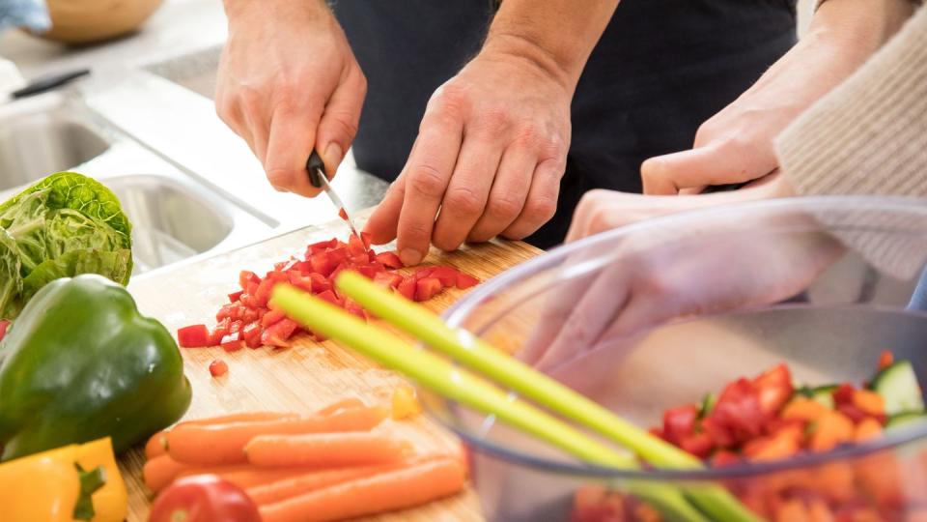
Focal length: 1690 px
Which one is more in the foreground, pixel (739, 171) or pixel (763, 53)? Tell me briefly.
Weighing pixel (739, 171) against pixel (763, 53) for camera distance, the nearer is pixel (739, 171).
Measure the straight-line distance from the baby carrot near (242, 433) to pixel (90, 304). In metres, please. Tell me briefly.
Pixel (90, 304) lies at a distance from the baby carrot near (242, 433) of about 0.113 m.
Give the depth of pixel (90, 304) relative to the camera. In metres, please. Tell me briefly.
The camera sees pixel (90, 304) at a depth of 0.889 m.
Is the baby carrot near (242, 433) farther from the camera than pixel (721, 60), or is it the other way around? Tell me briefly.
Looking at the baby carrot near (242, 433) and pixel (721, 60), the one further back is pixel (721, 60).
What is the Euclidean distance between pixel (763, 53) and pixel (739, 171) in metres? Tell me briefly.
The actual distance between pixel (763, 53) and pixel (739, 171) is close to 0.396 m.
